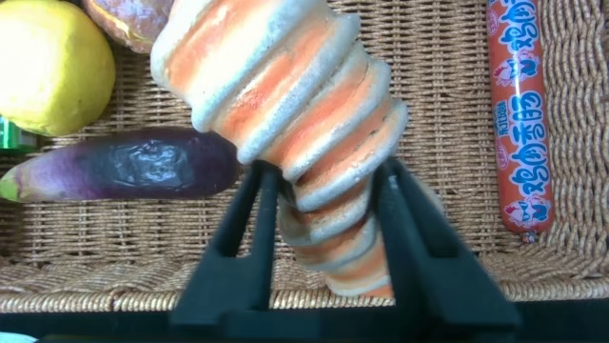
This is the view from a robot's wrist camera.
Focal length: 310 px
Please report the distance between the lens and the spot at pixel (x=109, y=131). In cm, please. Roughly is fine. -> It's 22 centimeters away.
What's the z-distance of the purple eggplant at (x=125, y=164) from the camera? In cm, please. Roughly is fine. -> Estimated at 17 centimeters.
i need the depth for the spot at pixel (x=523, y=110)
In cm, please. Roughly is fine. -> That's 20 centimeters.
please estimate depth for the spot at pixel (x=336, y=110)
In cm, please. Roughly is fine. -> Somewhere near 9 centimeters.
